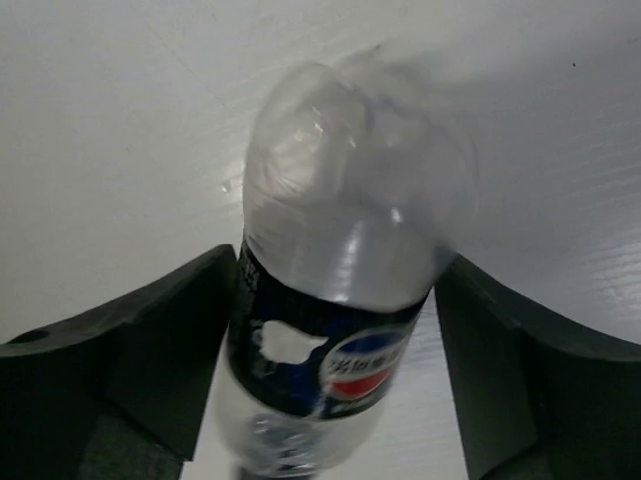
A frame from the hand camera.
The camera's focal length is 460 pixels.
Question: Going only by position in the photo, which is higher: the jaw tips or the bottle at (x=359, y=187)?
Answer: the bottle at (x=359, y=187)

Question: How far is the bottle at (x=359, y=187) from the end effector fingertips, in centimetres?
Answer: 3.4 centimeters

